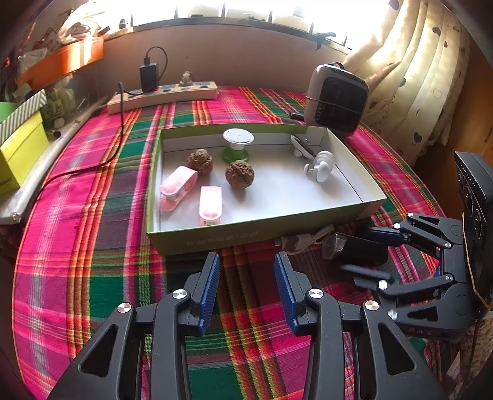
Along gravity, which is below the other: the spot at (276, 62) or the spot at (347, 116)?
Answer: the spot at (347, 116)
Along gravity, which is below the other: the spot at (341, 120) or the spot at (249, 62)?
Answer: the spot at (341, 120)
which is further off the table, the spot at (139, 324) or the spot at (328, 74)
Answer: the spot at (328, 74)
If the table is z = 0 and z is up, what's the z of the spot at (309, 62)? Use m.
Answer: 0.109 m
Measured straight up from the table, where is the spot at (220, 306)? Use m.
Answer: 0.000 m
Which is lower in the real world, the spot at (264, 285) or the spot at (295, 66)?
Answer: the spot at (264, 285)
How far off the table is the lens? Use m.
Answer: 0.143 m
